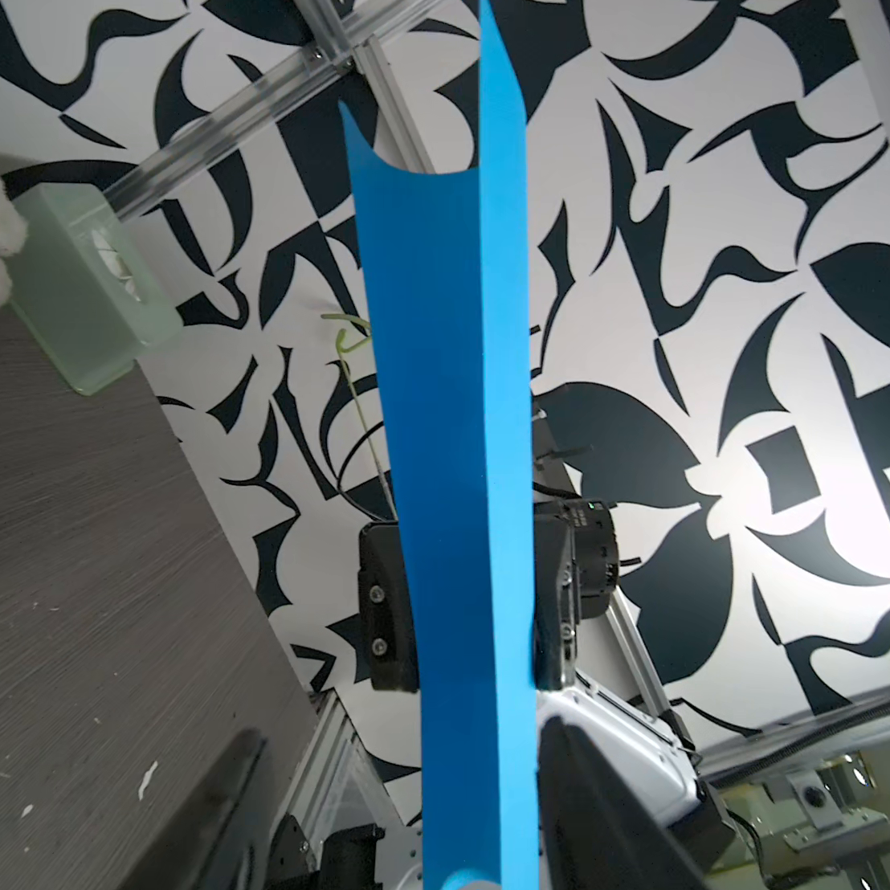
To get the pale green tissue box located at (89, 299) out of the picture by the shortest sideways route, do I slide it right or left? Answer in JSON.
=> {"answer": "left"}
Suppose you stand behind the camera facing the same way. Which shoulder, right or left, is the pale green tissue box located at (89, 299) closer to? Answer in JSON.
=> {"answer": "left"}
